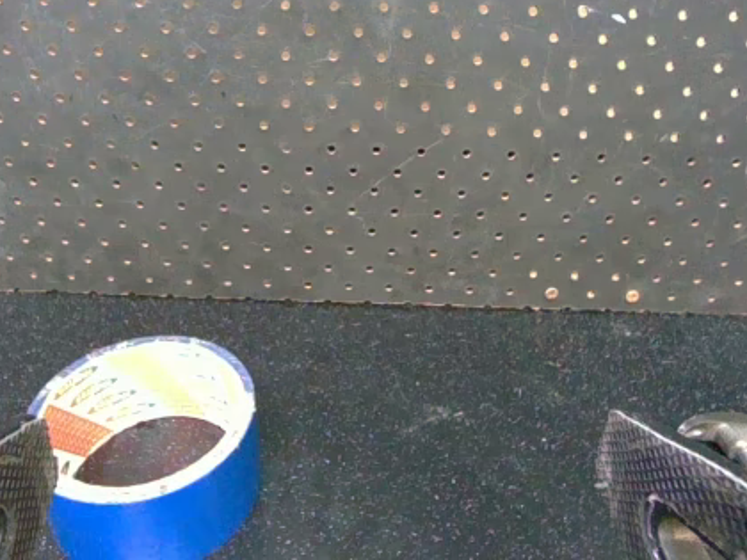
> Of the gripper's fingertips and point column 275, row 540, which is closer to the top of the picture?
the gripper's fingertips
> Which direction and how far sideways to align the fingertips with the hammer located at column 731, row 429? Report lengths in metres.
right 0.195 metres
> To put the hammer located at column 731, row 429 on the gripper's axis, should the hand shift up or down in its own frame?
down
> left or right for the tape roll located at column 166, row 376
left
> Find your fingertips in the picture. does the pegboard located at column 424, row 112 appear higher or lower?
higher
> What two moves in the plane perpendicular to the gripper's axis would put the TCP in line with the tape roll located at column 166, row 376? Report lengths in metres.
left 0.081 metres, then down 0.115 metres
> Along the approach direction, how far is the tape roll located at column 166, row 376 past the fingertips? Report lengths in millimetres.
about 143 millimetres
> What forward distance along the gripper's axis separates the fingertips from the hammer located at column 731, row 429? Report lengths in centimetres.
about 13.7 centimetres
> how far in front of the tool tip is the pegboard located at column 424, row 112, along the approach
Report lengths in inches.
about 9.8 inches
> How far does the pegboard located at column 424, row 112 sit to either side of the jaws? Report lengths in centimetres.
right 4.9 centimetres
